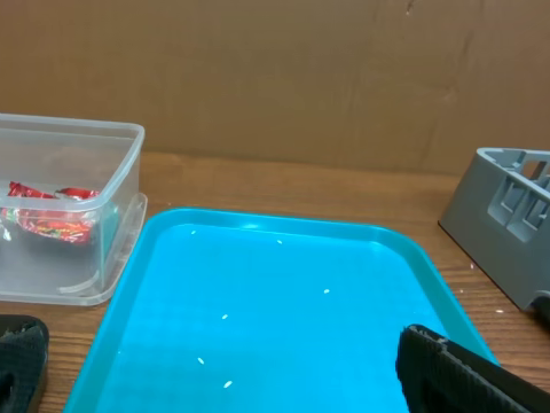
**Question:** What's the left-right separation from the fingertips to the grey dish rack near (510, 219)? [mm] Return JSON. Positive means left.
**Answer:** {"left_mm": -298}

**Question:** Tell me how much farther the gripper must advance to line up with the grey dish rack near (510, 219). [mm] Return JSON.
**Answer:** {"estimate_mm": 267}

